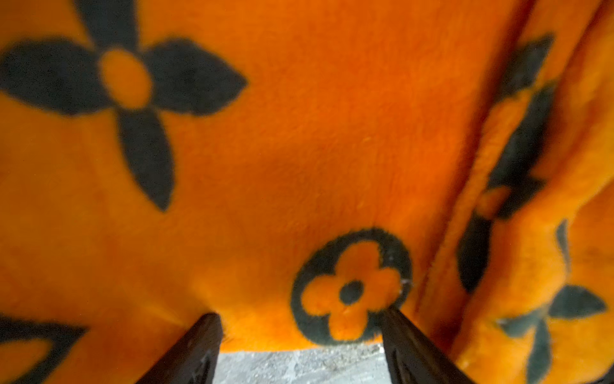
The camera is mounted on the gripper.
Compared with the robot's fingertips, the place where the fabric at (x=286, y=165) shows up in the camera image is higher.
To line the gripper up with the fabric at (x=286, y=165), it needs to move 6 millimetres to the left.
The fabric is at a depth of 67 millimetres.
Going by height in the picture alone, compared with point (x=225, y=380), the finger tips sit higher.
